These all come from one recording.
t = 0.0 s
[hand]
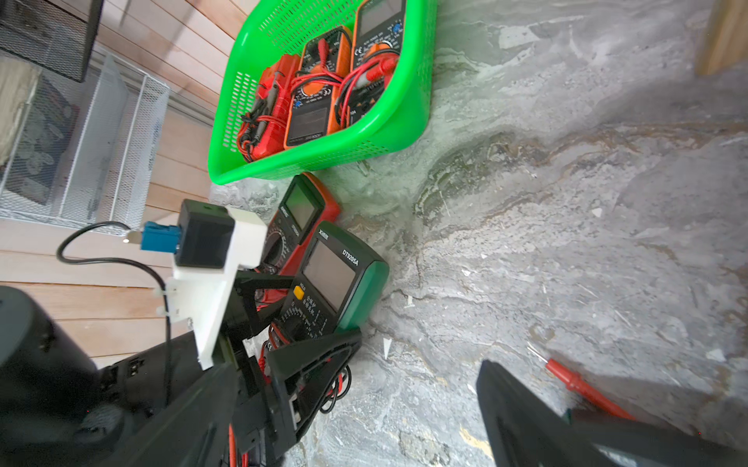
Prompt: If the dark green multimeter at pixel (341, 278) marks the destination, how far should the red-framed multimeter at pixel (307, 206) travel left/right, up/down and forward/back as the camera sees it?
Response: right: 0.051 m, then down: 0.065 m, then back: 0.124 m

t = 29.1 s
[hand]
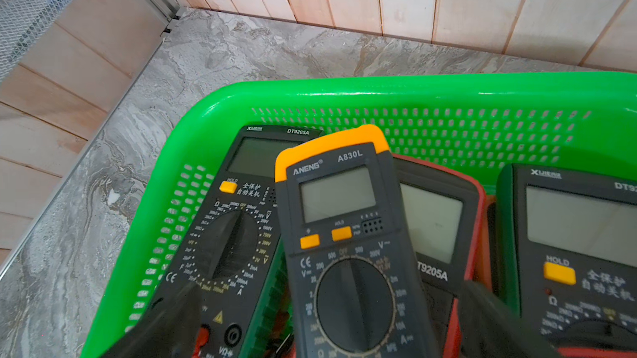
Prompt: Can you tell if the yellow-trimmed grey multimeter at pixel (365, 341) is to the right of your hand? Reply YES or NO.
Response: YES

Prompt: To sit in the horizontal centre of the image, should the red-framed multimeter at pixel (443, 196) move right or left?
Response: left

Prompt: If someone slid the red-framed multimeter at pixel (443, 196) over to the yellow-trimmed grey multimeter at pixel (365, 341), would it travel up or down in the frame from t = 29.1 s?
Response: down

